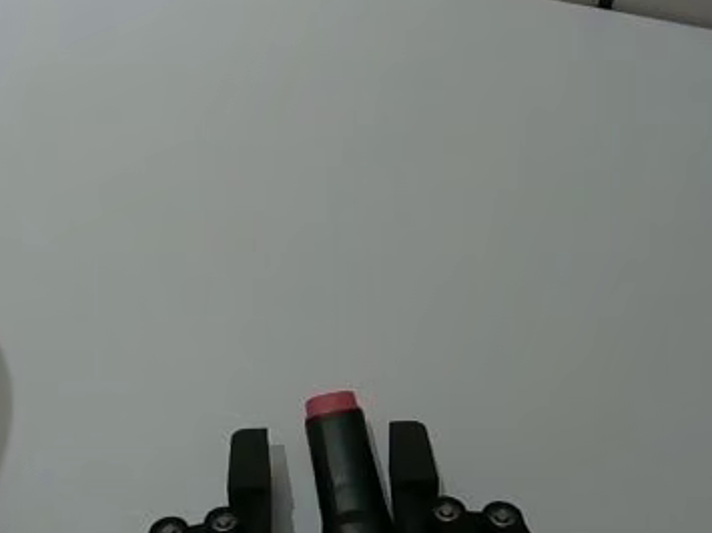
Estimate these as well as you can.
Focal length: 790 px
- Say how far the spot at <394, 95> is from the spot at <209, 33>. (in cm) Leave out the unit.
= 7.0
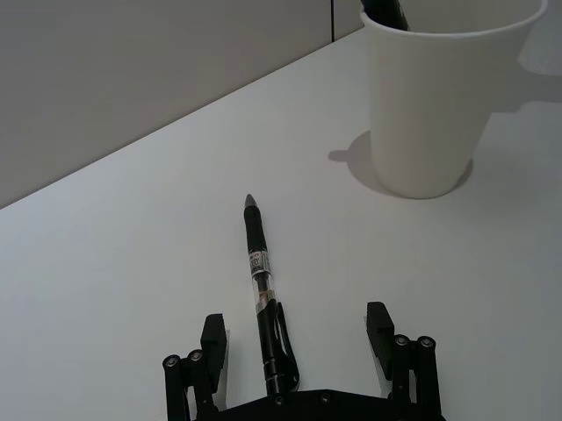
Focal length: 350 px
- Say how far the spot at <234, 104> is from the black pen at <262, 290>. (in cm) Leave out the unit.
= 23.1
